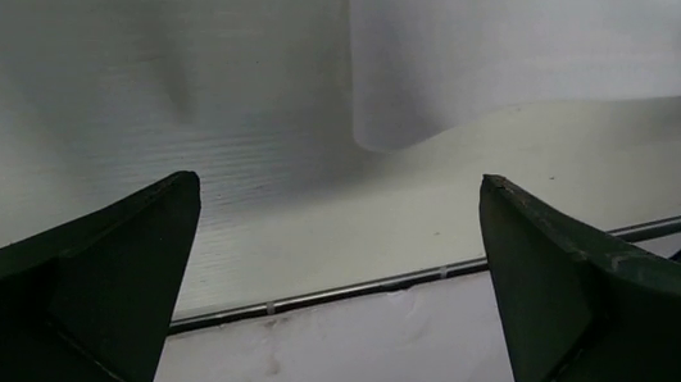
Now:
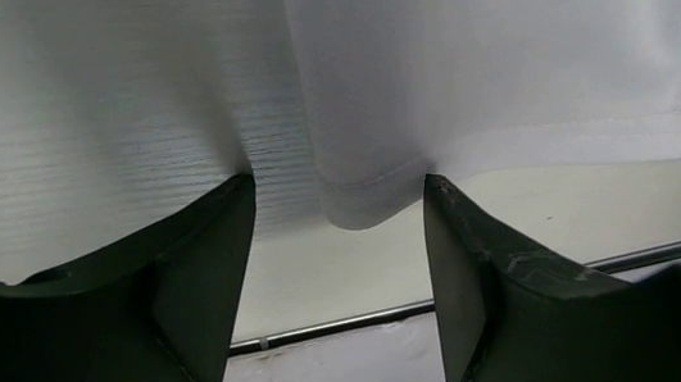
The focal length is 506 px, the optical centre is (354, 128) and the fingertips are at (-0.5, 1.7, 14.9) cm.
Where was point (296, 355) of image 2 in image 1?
[302, 322]
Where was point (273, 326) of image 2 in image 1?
[283, 287]
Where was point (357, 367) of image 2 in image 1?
[356, 346]
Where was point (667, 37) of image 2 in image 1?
out of view
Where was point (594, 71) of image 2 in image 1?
[603, 5]
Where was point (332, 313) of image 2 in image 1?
[340, 279]
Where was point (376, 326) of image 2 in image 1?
[381, 294]
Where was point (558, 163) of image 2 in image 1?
[569, 102]
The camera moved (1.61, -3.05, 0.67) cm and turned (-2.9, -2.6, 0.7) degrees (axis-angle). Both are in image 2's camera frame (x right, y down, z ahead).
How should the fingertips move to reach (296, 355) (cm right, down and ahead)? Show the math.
In image 1: (302, 322)
Lens distortion: small
With the camera's turn undone = (302, 322) rotated by (2.9, 2.6, -0.7) degrees = (328, 293)
Shift in y = 293 - 355 = -62 px
Pixels from centre = 293 - 128 = 165 px
Depth = (focal length × move down - pixels from centre × move ahead) / shift = (506 × (-3.05) - 165 × 0.67) / (-62) = (-1543.3 - 110.55) / (-62) = -1653.85 / (-62) = 26.7 cm
Right of the camera ≈ -3.1 cm
Down from the camera ≈ 12.1 cm
From the fingertips = (right, down, depth) - fingertips = (-3.1, 12.1, 26.7) - (-0.5, 1.7, 14.9) = (-2.6, 10.4, 11.8) cm
Between the fingers? no
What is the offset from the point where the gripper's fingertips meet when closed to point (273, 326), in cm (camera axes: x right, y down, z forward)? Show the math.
In image 1: (283, 287)
Lens distortion: small
With the camera's turn undone = (283, 287) rotated by (2.9, 2.6, -0.7) degrees = (309, 259)
Shift in y = 259 - 326 = -67 px
Pixels from centre = 259 - 128 = 131 px
Depth = (focal length × move down - pixels from centre × move ahead) / shift = (506 × (-3.05) - 131 × 0.67) / (-67) = (-1543.3 - 87.77) / (-67) = -1631.07 / (-67) = 24.3 cm
Right of the camera = (x - centre x) × depth / focal length = (273 - 354) × 24.3 / 506 = -3.9 cm
Down from the camera = (y - centre y) × depth / focal length = (326 - 128) × 24.3 / 506 = 9.5 cm
From the fingertips = (right, down, depth) - fingertips = (-3.9, 9.5, 24.3) - (-0.5, 1.7, 14.9) = (-3.4, 7.8, 9.4) cm
Between the fingers? no
